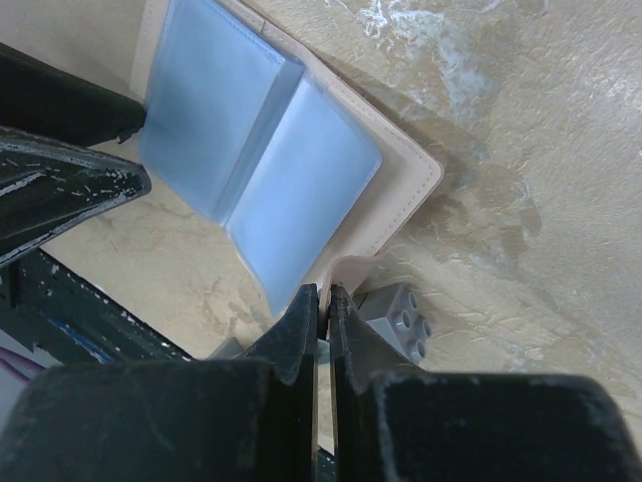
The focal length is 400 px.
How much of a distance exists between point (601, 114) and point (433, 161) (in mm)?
58

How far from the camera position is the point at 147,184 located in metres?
0.16

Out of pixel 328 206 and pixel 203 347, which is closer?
pixel 328 206

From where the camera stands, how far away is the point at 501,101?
14.6 cm

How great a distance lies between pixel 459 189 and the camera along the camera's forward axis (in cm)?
16.4

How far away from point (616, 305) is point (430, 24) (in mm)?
133

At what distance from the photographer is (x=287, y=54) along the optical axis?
0.538ft

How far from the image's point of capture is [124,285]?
0.929ft

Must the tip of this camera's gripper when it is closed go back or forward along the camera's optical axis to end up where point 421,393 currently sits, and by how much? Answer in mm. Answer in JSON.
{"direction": "back", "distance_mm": 117}

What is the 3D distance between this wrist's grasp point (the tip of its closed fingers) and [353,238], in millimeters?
37

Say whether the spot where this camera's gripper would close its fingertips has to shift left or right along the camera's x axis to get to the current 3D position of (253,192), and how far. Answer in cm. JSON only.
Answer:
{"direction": "left", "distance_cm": 3.5}

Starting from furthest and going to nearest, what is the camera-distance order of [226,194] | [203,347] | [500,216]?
[203,347], [226,194], [500,216]

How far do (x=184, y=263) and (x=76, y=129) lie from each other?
9.5 centimetres

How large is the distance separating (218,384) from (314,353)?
53 mm

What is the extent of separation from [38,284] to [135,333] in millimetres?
103

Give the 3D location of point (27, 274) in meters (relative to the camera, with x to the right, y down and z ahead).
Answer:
(-0.251, 0.023, 0.324)

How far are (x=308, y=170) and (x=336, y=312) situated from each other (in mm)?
79

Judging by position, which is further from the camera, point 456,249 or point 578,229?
point 456,249

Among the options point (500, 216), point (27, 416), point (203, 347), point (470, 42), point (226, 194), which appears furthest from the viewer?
point (203, 347)

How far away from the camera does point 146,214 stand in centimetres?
24.4

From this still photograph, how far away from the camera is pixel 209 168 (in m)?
0.19

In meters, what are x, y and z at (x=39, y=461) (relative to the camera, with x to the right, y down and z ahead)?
(-0.022, 0.016, 0.029)

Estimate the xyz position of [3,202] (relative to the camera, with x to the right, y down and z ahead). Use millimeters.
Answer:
(-120, -16, 143)

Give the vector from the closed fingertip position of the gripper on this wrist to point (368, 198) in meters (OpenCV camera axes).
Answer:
(0.018, -0.039, 0.019)

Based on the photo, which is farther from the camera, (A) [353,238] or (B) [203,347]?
(B) [203,347]

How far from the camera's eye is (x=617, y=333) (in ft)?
0.53

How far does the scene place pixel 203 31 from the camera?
0.556 feet
